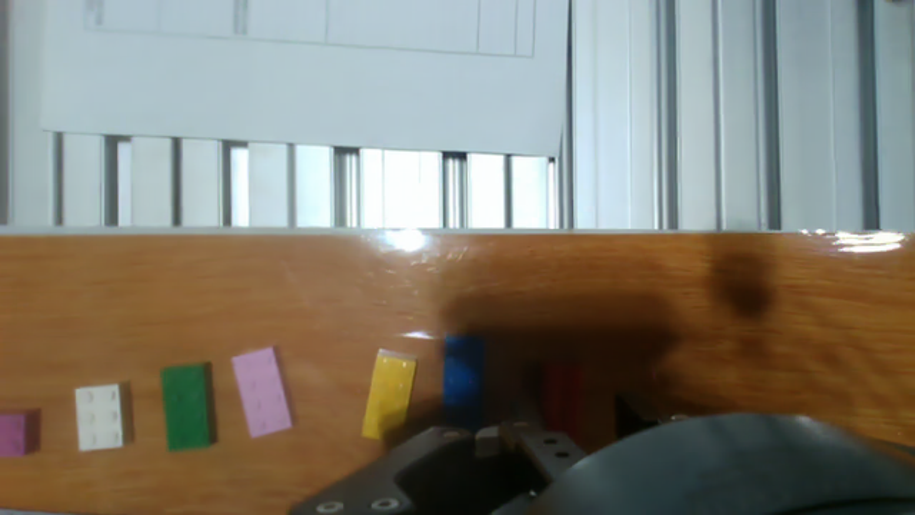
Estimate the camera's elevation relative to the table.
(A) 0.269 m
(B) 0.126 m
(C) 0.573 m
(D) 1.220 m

A

